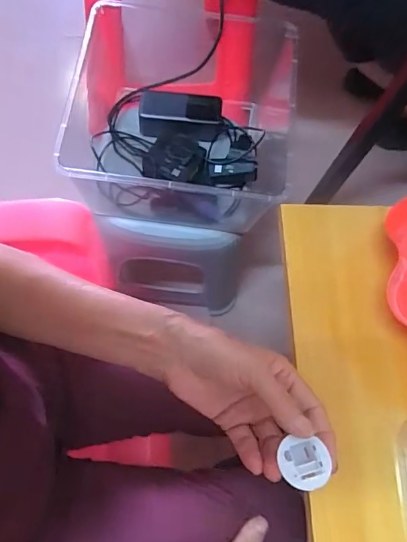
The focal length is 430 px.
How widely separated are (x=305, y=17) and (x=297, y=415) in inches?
37.62

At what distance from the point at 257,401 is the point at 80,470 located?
27.7cm

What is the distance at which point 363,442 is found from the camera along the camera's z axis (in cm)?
40.3

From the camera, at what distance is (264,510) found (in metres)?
0.434

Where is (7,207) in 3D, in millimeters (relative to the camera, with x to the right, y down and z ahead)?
(-211, -66, 438)

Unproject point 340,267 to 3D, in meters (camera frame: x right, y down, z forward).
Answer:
(0.132, -0.003, 0.444)

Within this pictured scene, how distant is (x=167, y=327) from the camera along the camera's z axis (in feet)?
1.039

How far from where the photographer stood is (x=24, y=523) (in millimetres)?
378

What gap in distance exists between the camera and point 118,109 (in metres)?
0.755

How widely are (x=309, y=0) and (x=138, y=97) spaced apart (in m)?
0.460

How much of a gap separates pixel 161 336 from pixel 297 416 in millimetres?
107

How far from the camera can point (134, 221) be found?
66.2cm

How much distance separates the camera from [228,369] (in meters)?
0.298

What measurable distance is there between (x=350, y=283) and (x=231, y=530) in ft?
0.880

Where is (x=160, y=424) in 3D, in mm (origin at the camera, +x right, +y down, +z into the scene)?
(-57, 186, 518)

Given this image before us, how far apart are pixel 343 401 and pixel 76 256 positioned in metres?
0.298

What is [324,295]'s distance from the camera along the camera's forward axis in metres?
0.436

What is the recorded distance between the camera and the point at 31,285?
0.322m
